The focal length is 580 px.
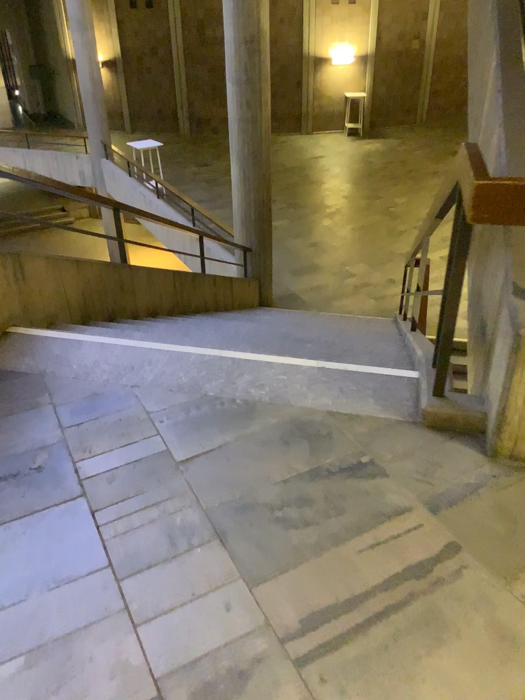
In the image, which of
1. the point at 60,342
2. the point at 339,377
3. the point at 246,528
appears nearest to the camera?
the point at 246,528

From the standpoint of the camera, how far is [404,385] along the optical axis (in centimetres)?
230

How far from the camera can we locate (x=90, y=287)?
3502 mm

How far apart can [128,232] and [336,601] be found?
10.8 ft

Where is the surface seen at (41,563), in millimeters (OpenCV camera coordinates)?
(-616, 617, 1615)

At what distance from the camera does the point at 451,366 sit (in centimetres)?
235

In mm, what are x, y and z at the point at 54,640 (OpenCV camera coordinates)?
(-512, 737, 1432)

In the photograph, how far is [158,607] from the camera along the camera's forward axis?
59.0 inches

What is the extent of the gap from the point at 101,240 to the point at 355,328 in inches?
68.4

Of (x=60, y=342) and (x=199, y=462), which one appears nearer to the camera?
(x=199, y=462)

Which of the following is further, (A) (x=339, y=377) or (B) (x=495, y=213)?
(A) (x=339, y=377)

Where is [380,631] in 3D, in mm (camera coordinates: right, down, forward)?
(294, 717, 1433)

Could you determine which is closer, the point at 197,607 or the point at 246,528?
the point at 197,607

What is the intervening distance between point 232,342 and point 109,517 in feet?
4.56

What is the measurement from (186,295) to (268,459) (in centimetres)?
290

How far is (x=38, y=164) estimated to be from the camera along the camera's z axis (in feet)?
10.7

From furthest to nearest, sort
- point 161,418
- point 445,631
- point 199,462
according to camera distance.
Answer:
point 161,418
point 199,462
point 445,631

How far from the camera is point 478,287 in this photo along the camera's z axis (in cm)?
248

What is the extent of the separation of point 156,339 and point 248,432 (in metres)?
0.95

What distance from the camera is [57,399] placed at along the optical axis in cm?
228

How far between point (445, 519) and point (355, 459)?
14.0 inches

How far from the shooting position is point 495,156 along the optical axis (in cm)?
243

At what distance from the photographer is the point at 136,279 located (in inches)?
161
